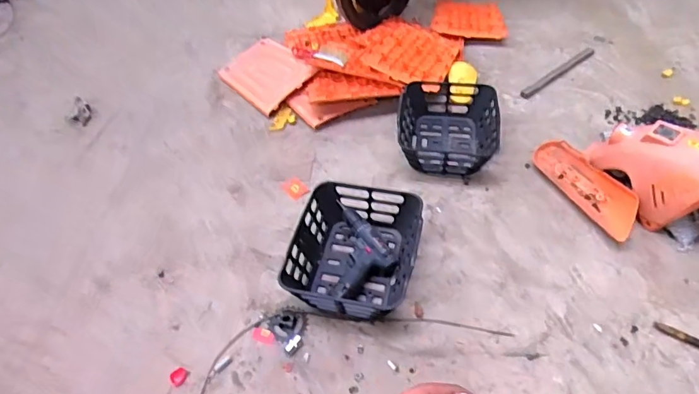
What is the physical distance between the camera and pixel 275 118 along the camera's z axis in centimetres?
159.2

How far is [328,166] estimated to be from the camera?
1410 millimetres

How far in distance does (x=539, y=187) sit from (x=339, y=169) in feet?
1.84

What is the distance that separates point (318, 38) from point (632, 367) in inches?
61.16

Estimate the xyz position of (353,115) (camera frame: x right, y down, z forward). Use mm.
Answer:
(13, -266, 1551)

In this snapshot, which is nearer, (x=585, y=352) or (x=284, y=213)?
(x=585, y=352)

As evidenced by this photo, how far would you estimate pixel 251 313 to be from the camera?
1058 millimetres

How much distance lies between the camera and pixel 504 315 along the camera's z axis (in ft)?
3.41

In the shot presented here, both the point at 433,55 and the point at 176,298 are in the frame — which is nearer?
the point at 176,298

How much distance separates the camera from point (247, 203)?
4.376 feet

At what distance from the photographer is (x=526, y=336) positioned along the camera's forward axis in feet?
3.29

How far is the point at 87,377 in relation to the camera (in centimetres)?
94.6

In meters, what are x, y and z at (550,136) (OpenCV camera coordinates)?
(0.619, -0.188, 1.470)

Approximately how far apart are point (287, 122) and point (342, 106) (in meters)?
0.19

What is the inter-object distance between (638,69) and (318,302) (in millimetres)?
1492

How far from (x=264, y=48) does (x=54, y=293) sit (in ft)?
3.68

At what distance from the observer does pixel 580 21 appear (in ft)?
6.67

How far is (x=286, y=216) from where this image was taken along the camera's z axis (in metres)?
1.28

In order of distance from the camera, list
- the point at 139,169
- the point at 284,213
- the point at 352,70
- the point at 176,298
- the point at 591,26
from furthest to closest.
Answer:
the point at 591,26, the point at 352,70, the point at 139,169, the point at 284,213, the point at 176,298

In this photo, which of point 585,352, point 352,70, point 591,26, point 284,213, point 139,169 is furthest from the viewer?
point 591,26

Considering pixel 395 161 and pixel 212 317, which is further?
pixel 395 161

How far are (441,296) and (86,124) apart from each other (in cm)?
132.3

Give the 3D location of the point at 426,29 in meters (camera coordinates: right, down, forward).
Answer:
(0.301, -0.656, 1.874)
